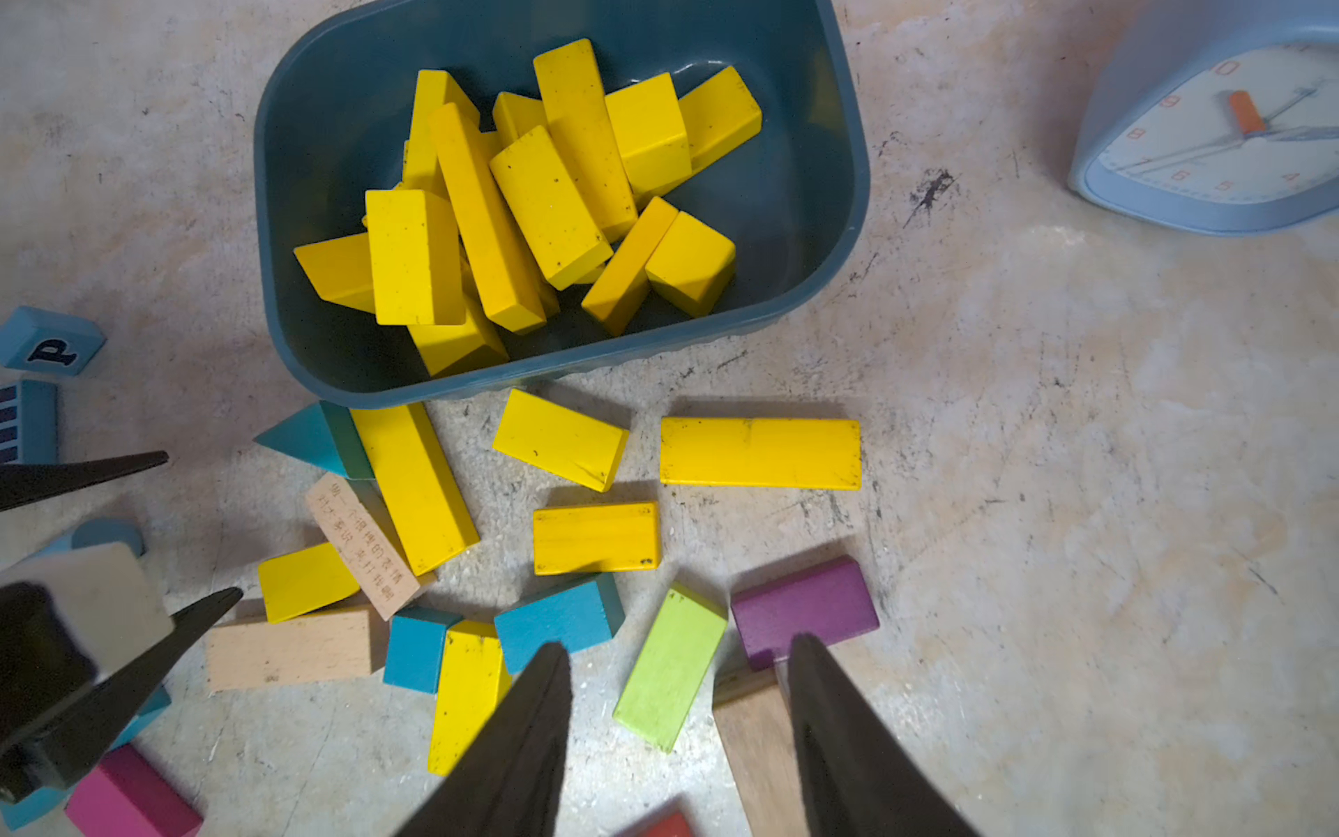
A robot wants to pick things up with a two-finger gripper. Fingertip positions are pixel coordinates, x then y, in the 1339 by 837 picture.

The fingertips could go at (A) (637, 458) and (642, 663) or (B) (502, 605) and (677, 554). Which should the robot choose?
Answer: B

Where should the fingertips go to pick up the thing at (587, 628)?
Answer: [[534, 487], [631, 647]]

